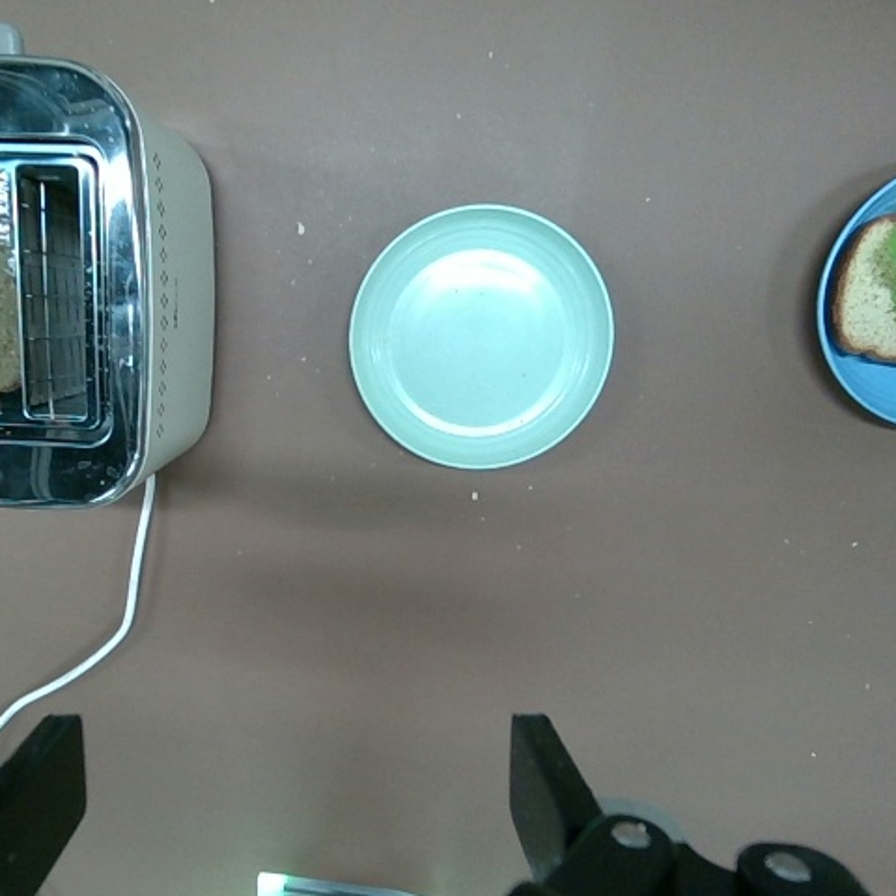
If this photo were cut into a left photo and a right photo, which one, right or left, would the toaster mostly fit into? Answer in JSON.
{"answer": "left"}

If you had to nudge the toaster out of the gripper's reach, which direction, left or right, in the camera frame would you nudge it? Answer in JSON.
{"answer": "left"}

